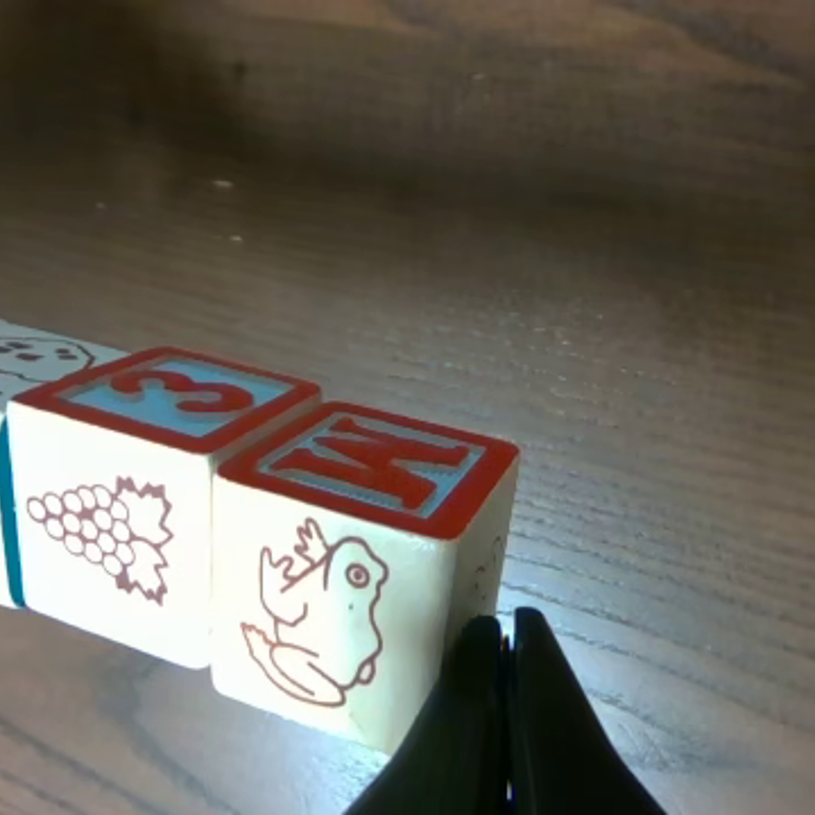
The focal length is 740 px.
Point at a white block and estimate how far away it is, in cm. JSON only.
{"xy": [365, 501], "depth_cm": 8.0}
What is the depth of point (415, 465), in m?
0.092
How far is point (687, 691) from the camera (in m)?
0.204
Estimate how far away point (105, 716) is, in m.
0.243
